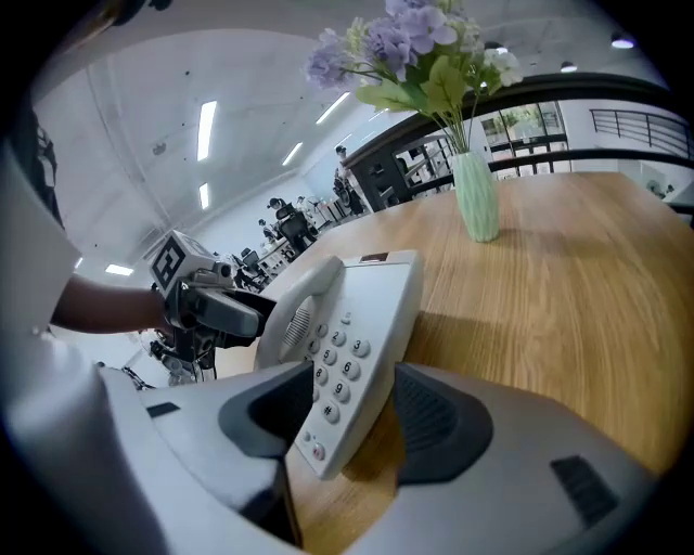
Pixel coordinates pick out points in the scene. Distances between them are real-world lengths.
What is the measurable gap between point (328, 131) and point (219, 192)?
3.76 m

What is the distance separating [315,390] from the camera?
126 mm

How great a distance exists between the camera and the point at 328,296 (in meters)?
0.19

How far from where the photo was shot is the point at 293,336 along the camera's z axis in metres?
0.17

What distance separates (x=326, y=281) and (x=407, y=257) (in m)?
0.10

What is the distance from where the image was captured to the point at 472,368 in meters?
0.10

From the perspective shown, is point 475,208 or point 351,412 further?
point 475,208

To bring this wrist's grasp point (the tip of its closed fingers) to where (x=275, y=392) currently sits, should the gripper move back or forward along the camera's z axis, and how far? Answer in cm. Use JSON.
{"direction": "back", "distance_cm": 4.7}

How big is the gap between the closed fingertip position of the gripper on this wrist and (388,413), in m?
0.07

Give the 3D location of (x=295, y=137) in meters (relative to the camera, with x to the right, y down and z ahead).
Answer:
(-1.693, -4.436, 3.898)

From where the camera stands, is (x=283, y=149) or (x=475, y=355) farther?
(x=283, y=149)

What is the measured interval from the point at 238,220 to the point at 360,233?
18.092ft

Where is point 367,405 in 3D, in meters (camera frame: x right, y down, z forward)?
(0.011, 0.086, 0.098)

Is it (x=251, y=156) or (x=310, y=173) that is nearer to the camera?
(x=251, y=156)

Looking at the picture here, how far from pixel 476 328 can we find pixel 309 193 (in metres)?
6.50

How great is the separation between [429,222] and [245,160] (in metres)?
5.89

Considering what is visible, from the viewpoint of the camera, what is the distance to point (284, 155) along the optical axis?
4.38 meters

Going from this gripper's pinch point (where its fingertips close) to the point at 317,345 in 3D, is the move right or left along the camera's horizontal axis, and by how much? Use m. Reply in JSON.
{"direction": "left", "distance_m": 0.027}

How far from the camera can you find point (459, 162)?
15.3 centimetres

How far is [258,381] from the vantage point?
62mm

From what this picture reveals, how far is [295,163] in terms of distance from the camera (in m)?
4.89

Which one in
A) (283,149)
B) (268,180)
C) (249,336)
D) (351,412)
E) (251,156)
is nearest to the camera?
(351,412)

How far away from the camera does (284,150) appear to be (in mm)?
4238

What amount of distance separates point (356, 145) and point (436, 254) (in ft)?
17.68

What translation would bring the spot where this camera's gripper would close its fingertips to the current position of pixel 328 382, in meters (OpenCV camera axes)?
(-0.012, 0.030, 0.017)

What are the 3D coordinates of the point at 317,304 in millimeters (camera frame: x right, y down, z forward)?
(-40, 26, 191)

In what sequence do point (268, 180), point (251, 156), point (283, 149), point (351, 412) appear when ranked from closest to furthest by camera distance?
1. point (351, 412)
2. point (251, 156)
3. point (283, 149)
4. point (268, 180)
